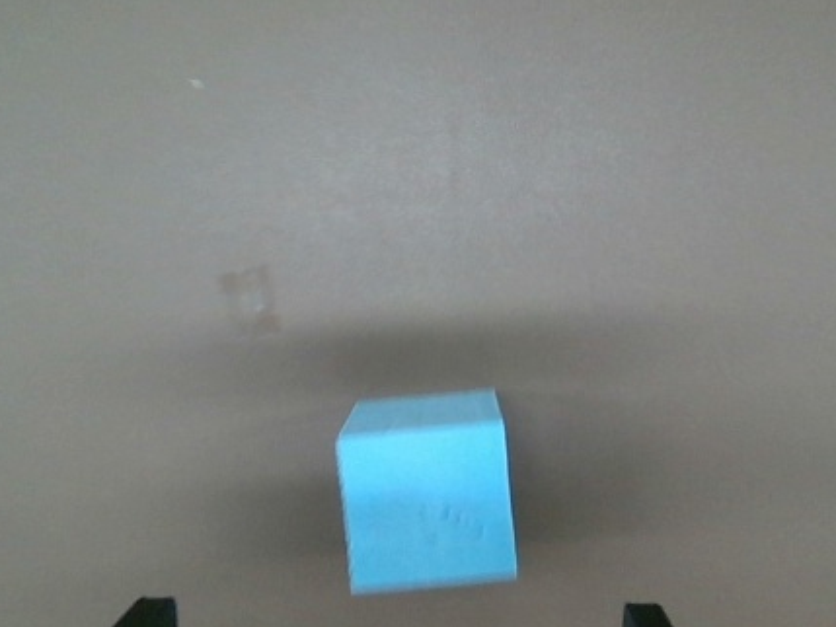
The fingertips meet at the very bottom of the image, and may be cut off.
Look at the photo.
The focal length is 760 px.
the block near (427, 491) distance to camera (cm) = 28.4
